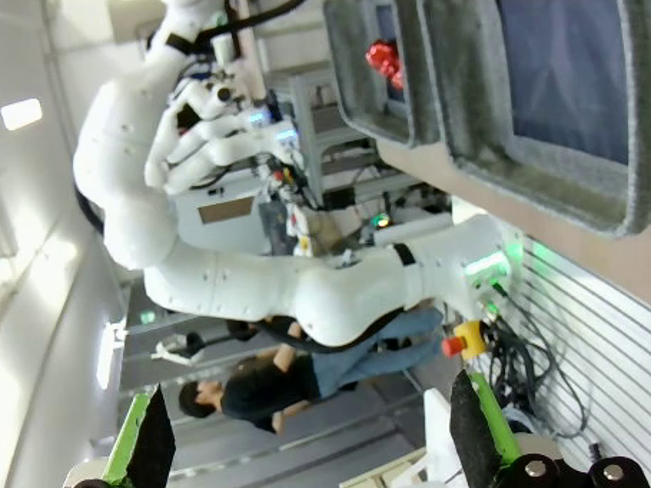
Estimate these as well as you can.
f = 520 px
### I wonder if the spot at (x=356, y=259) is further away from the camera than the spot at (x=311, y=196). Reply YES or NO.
NO

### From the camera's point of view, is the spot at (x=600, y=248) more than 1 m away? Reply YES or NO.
NO

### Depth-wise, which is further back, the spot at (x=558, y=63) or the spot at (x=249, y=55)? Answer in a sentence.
As for the spot at (x=558, y=63) and the spot at (x=249, y=55), the farther away is the spot at (x=249, y=55).

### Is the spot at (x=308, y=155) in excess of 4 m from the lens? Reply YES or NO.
NO

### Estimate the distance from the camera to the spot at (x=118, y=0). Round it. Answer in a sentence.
The spot at (x=118, y=0) sits 5.5 m from the camera.

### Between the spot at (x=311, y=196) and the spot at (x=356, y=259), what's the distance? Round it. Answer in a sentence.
The distance from the spot at (x=311, y=196) to the spot at (x=356, y=259) is 1.5 m.

